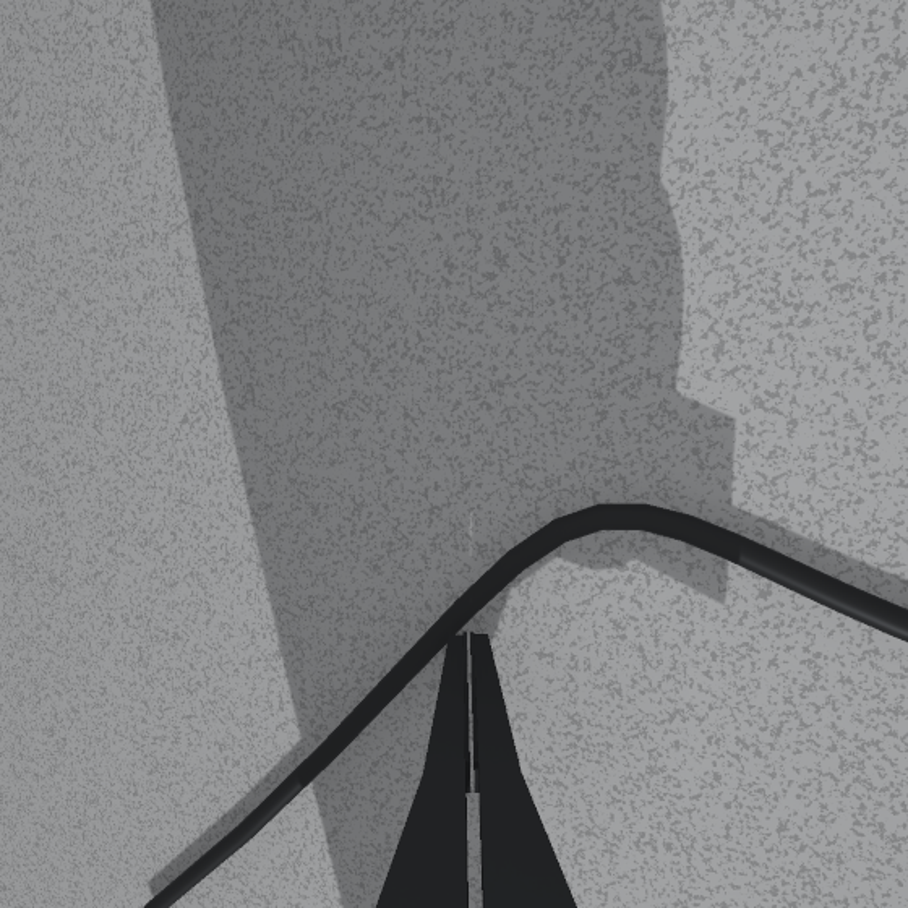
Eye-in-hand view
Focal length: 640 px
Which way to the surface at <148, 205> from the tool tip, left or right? That's left.
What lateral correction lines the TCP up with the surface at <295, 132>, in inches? 1.7 in left to line up with the surface at <295, 132>.
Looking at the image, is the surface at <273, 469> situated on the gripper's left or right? Left, that's it.
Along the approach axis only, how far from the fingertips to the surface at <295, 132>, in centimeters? Roughly 7.1 cm ahead of the tips.
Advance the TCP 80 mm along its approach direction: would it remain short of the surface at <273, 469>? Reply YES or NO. NO
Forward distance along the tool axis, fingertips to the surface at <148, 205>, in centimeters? Roughly 8.4 cm.
